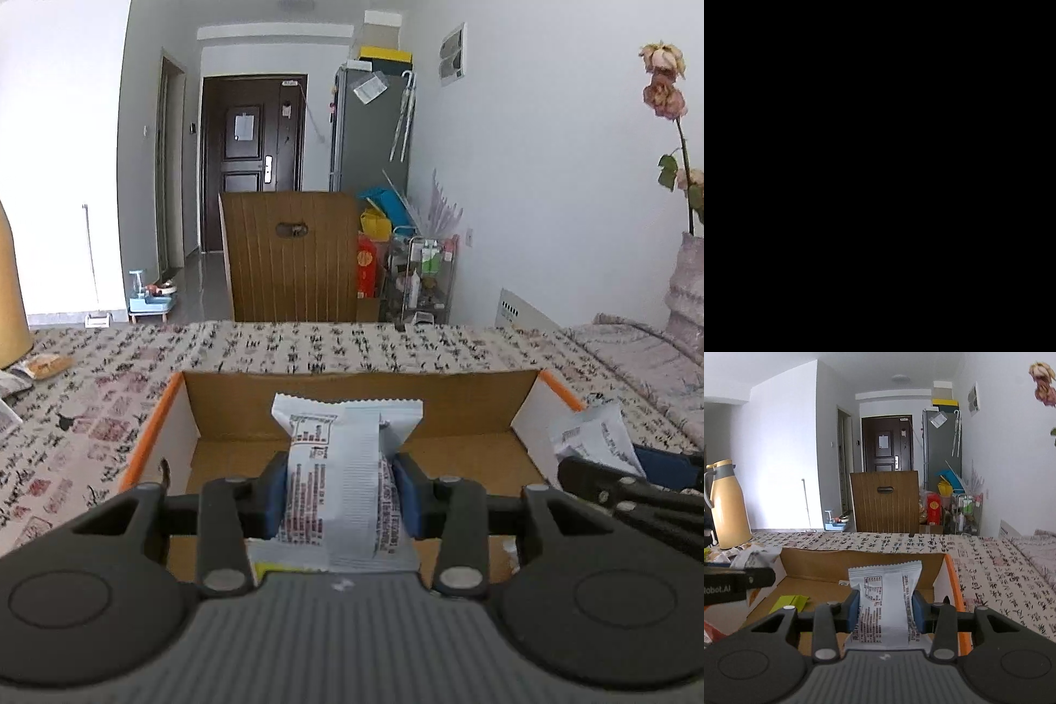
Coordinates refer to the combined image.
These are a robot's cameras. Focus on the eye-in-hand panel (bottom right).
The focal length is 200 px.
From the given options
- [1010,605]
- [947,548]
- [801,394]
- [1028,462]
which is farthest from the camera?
[801,394]

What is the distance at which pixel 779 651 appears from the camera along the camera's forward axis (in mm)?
49

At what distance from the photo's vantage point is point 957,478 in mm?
2318

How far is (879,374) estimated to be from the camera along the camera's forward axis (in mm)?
2891

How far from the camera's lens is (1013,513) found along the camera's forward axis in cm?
111.3

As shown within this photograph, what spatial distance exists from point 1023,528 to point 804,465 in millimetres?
2672

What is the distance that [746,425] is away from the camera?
252.2 cm

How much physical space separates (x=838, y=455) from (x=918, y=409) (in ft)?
7.27

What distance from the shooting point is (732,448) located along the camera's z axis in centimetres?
267.9

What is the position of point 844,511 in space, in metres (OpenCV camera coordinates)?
(-0.662, -0.320, 3.725)

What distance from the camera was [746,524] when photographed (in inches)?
24.12

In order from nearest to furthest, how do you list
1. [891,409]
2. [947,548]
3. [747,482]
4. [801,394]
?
[947,548] → [801,394] → [747,482] → [891,409]

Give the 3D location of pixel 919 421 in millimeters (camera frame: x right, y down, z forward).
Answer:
(868, -2443, 4089)

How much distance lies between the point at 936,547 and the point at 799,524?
2.78 m

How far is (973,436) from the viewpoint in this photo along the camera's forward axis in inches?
77.60

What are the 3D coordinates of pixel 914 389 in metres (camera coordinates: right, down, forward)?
(0.723, -3.055, 3.626)

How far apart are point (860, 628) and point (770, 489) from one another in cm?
326.2

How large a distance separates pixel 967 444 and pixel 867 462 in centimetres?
277.3

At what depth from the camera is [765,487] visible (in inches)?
110.48

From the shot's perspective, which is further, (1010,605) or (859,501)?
(859,501)

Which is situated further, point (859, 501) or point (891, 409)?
point (891, 409)

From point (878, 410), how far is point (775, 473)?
282.9cm

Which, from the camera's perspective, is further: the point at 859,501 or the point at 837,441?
the point at 837,441
